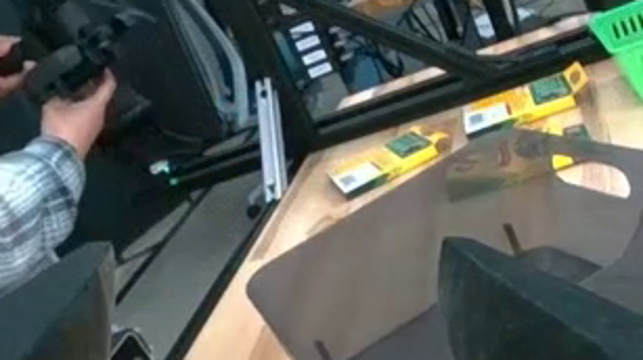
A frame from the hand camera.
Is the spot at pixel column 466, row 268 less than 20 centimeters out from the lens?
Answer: yes
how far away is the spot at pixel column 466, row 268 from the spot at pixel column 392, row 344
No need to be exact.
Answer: 33 centimeters
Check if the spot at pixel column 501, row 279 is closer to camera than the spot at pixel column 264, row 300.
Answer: yes
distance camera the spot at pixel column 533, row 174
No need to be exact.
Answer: 42 centimeters
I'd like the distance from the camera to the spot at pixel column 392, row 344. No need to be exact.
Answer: 42 centimeters
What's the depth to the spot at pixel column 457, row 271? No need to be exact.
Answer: 11 centimeters
